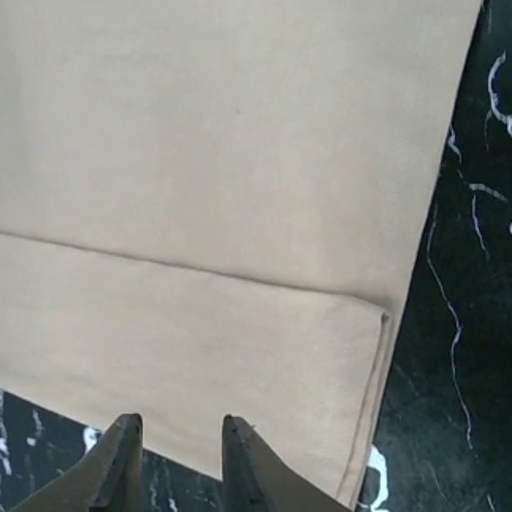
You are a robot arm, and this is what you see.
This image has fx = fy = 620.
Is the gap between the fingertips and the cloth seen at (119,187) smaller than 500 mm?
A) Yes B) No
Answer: A
